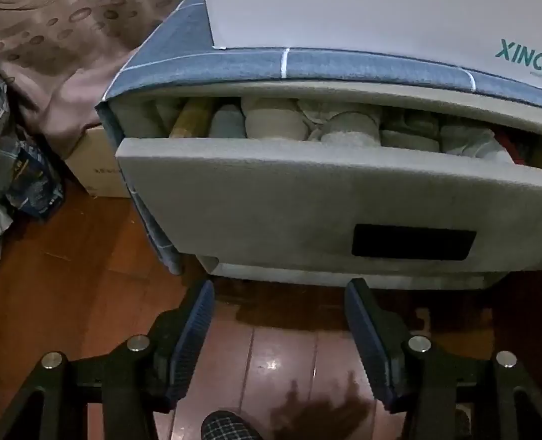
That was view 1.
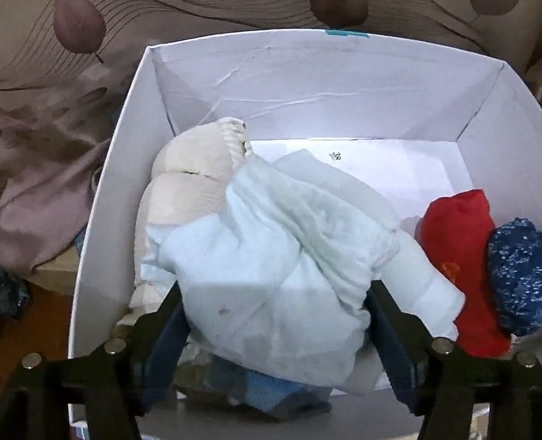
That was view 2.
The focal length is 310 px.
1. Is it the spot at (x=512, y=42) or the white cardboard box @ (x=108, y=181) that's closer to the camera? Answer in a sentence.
The closer one is the white cardboard box @ (x=108, y=181).
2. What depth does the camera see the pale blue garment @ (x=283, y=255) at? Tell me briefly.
Somewhere near 4.0 inches.
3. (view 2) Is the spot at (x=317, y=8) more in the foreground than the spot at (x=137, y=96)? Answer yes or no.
No
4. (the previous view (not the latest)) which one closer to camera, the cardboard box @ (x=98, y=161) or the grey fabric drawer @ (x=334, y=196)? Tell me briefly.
Should be the grey fabric drawer.
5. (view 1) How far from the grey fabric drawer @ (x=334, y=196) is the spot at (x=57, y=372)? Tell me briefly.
Roughly 7.2 inches.
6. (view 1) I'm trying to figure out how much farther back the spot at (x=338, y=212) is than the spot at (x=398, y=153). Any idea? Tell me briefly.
About 1.6 inches further away.
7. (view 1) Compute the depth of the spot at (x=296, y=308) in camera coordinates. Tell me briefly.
Maybe 22.7 inches.
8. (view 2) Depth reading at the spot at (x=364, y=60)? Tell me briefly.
Around 8.2 inches.
